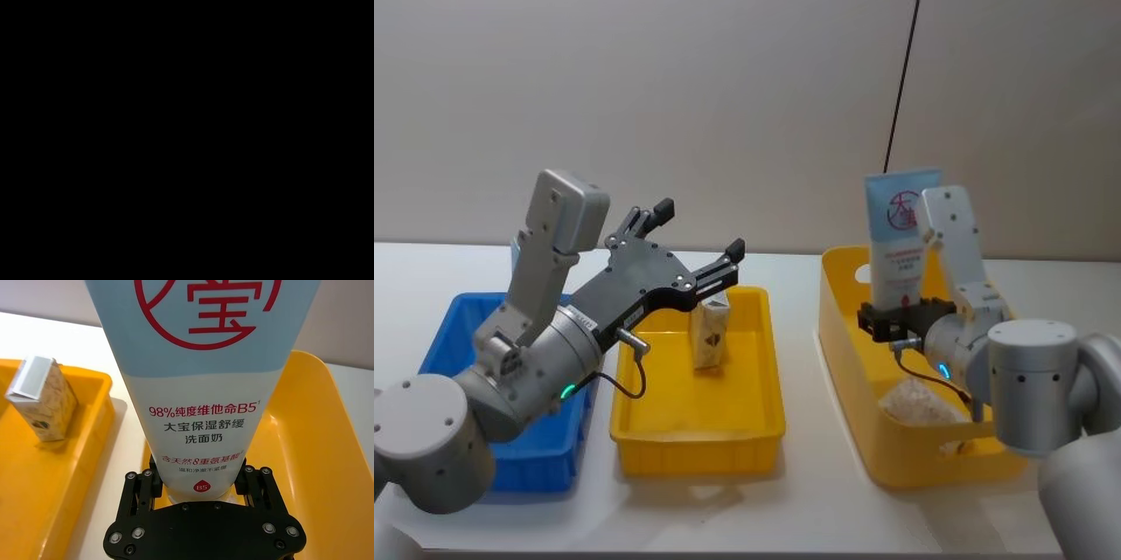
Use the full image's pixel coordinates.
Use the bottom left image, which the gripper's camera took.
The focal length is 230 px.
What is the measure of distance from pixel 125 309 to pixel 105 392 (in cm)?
24.9

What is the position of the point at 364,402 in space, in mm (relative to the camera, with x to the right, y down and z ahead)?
(318, -32, 410)

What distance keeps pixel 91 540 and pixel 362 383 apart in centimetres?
51.9

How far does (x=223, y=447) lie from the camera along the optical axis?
10.8 cm

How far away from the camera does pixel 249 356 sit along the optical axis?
0.227 feet

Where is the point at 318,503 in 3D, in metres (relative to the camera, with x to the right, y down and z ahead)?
(0.151, 0.096, 0.262)

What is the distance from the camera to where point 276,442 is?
340 mm

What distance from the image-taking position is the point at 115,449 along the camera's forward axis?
0.33 meters

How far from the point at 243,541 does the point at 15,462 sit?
1.070 ft

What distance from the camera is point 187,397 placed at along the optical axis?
81 mm

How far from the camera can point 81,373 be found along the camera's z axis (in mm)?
302

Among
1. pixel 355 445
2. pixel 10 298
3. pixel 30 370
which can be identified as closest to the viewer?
pixel 355 445

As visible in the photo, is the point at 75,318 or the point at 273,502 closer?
the point at 273,502

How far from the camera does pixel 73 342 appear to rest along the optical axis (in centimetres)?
42.3

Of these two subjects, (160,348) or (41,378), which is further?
(41,378)

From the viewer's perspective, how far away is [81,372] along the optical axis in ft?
0.99

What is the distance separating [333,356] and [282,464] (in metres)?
0.27
